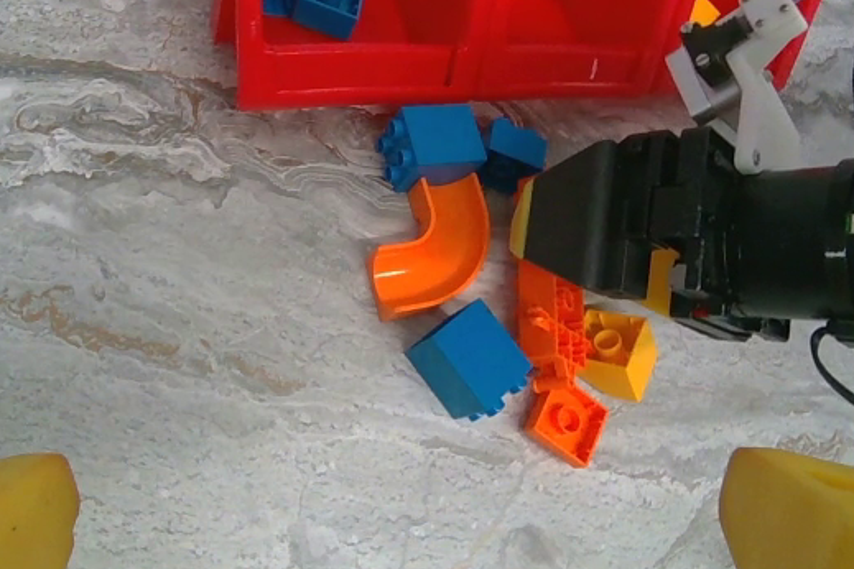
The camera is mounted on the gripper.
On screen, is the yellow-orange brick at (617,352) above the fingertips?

yes

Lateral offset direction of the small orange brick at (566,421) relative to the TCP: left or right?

right

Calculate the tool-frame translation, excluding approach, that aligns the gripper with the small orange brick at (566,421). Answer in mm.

right: 82 millimetres and down: 134 millimetres

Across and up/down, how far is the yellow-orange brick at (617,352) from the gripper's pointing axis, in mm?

right: 107 millimetres and down: 107 millimetres

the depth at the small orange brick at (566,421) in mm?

304 millimetres

